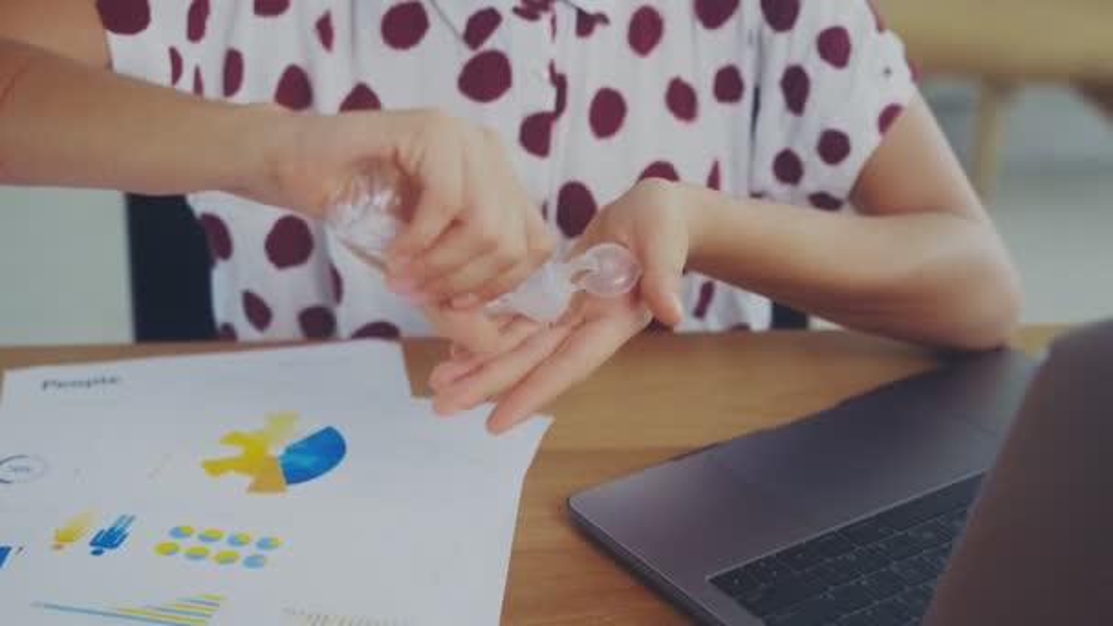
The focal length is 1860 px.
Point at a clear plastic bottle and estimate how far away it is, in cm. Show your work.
Location: (531, 297)
Edges: (330, 205), (630, 290)
Size in pixels = sqrt((630 - 330)^2 + (290 - 205)^2) = 312 px
True size: about 14.0 cm
Depth = focal length * true size / size in pixels = 1860 * 14.0 / 312 = 83.5 cm
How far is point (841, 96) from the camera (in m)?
1.02
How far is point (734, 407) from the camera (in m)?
0.91
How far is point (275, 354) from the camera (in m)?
0.93
